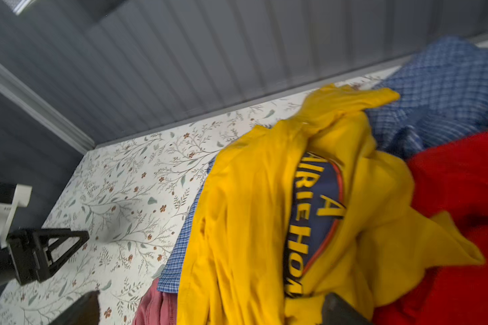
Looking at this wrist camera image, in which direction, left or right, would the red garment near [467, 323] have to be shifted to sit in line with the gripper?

Left.

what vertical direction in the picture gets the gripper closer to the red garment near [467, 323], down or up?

Down.

